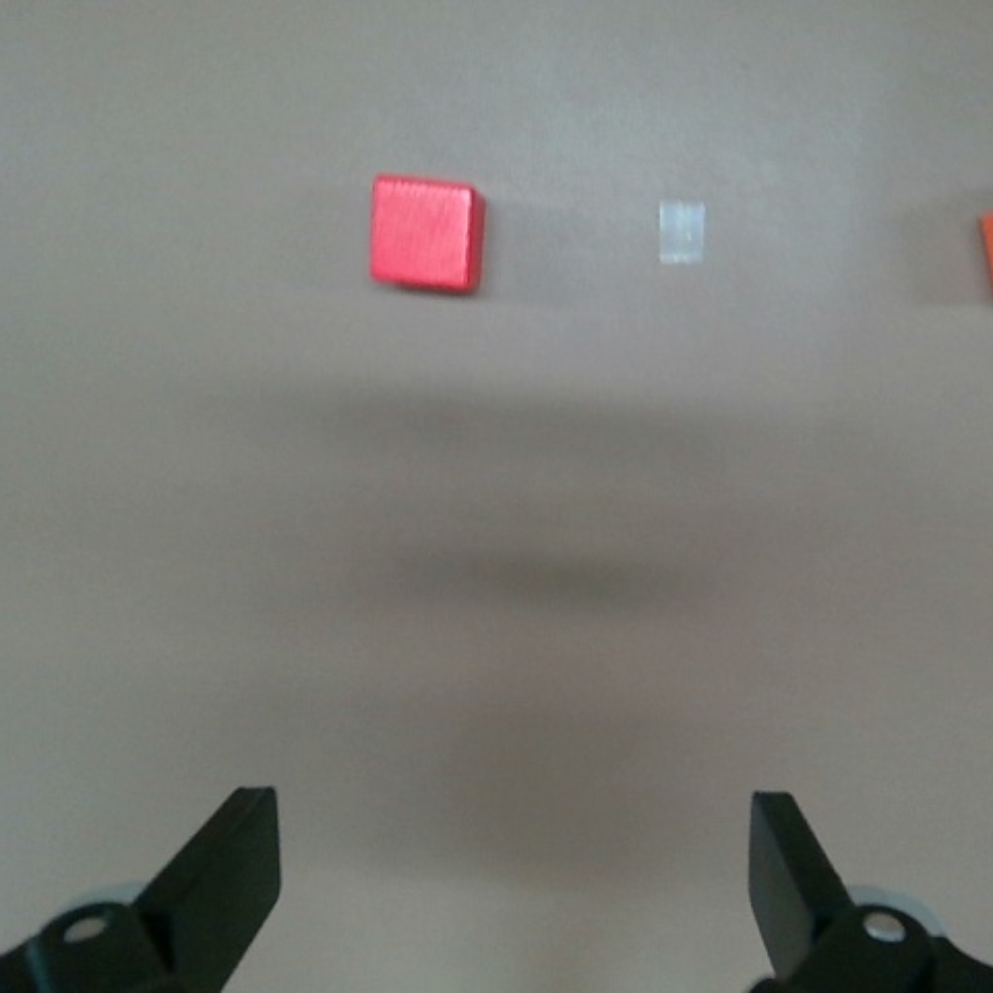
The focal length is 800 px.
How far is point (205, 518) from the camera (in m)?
0.478
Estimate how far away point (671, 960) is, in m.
0.573
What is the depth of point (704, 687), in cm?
50.8
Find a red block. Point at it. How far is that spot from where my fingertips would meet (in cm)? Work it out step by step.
Where the fingertips would meet: at (516, 808), depth ~ 16.4 cm
Red block: at (429, 222), depth ~ 38.8 cm
Ahead = object depth - fingertip depth = 38.8 - 16.4 = 22.4 cm
Right of the fingertips ~ -5.7 cm
Down from the fingertips ~ -20.0 cm
Straight-line distance = sqrt(ahead**2 + right**2 + down**2) = sqrt(22.4**2 + (-5.7)**2 + (-20.0)**2) = 30.6 cm
